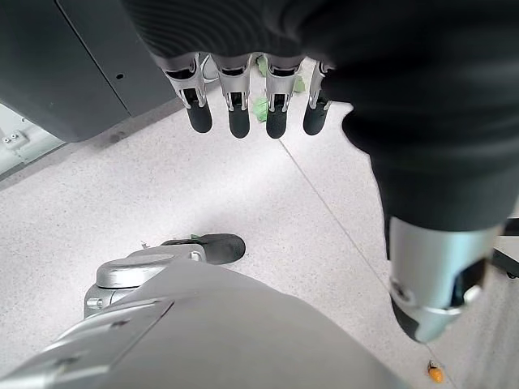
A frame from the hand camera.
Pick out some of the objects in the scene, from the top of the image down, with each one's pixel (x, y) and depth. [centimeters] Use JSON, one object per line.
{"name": "dark gray cabinet", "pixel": [76, 70], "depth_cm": 34.3}
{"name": "small orange object", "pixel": [435, 373], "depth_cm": 60.9}

